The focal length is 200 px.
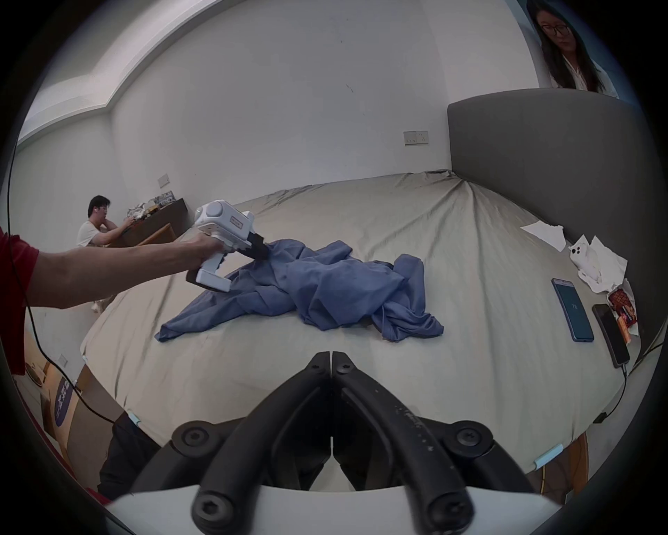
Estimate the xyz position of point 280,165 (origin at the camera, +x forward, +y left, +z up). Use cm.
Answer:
(126.2, 38.8, 73.7)

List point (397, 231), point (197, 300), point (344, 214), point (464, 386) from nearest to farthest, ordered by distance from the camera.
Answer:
point (464, 386), point (197, 300), point (397, 231), point (344, 214)

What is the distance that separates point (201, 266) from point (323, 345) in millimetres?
273

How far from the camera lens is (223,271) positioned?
548 mm

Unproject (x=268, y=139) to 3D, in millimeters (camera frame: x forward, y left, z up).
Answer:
(1151, 461, 903)

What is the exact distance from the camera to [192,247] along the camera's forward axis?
0.304 metres

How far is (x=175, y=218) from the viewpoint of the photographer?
1.354 m

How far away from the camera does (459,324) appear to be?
0.866ft

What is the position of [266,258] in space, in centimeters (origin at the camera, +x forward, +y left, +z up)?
(43.1, 15.3, 2.1)

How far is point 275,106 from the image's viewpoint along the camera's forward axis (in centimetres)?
100.9

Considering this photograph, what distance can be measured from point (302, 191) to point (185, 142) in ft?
3.852

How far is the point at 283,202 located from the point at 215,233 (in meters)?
0.833

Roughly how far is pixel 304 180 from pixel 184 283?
1.077m

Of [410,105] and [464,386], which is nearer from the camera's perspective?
[464,386]

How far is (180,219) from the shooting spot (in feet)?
4.624

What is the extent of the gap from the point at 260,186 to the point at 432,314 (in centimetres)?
146.7

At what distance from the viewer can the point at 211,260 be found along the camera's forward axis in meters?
0.347

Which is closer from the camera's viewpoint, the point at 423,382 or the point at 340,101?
the point at 423,382

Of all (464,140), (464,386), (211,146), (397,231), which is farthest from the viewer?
(211,146)

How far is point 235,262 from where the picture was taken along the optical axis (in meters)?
0.582

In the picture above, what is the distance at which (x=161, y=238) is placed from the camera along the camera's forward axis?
3.715 feet

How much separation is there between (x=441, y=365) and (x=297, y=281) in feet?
0.835

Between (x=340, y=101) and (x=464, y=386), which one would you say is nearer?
(x=464, y=386)
